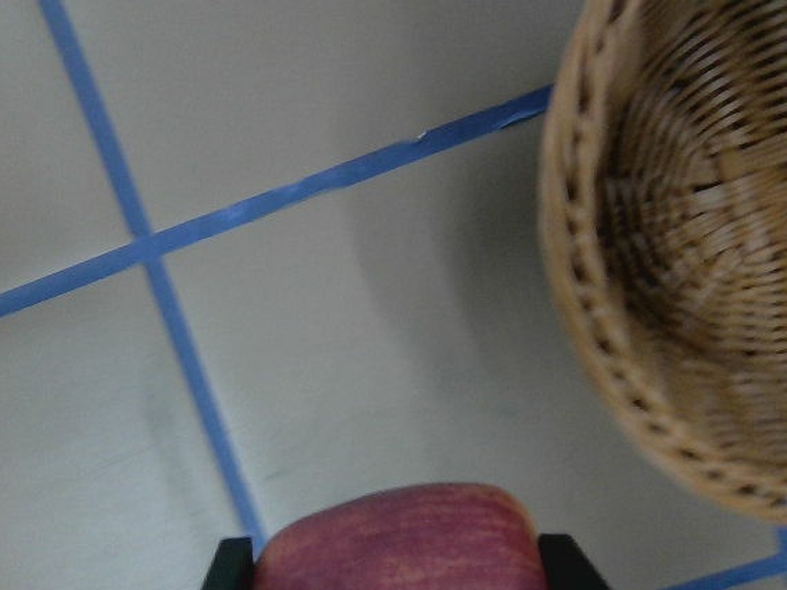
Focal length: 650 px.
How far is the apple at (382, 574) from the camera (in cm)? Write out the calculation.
Actual span ≈ 5.9 cm
Edge pixels: (256, 574), (543, 574)
Apparent span = 543 − 256 = 287 px
Distance from the camera = focal length × actual span ÷ apparent span = 650 × 5.9 ÷ 287 = 13.4 cm
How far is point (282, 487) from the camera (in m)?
0.30
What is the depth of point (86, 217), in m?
0.28
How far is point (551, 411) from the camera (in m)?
0.29
